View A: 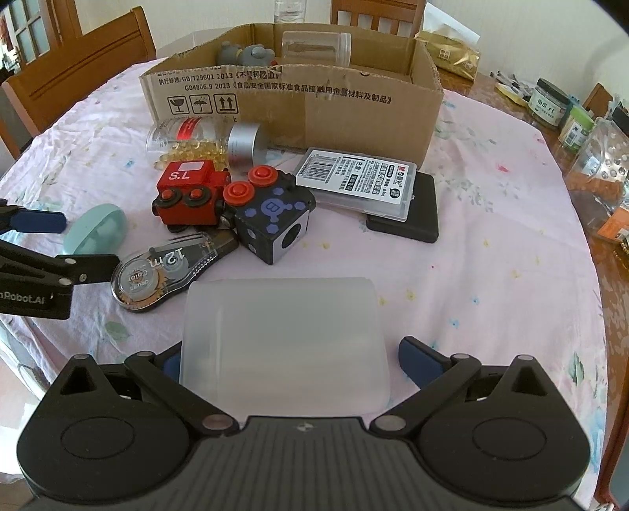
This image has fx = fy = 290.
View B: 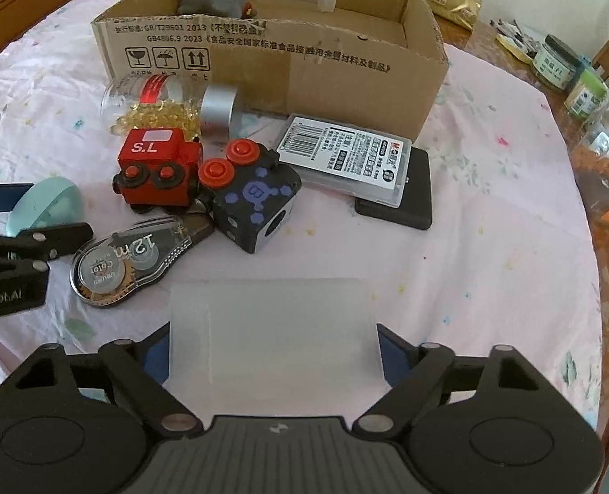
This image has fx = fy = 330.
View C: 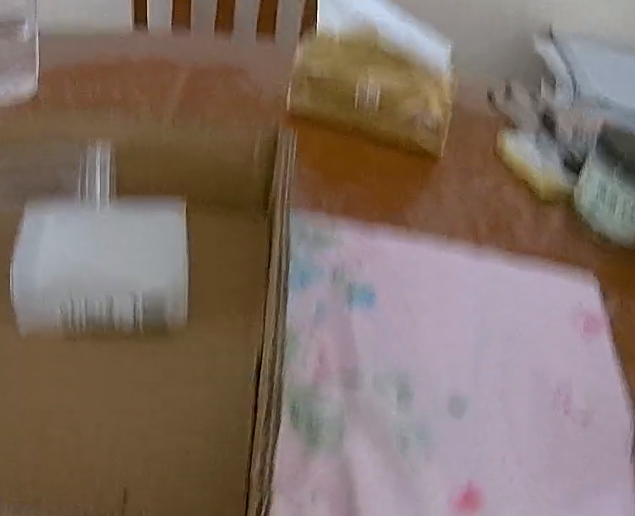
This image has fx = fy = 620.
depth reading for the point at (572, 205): 50.4 cm.
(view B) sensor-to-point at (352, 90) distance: 20.0 cm.
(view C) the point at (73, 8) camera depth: 121.9 cm.
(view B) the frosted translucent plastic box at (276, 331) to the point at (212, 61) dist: 18.3 cm.
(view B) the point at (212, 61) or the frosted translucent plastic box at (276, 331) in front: The frosted translucent plastic box at (276, 331).
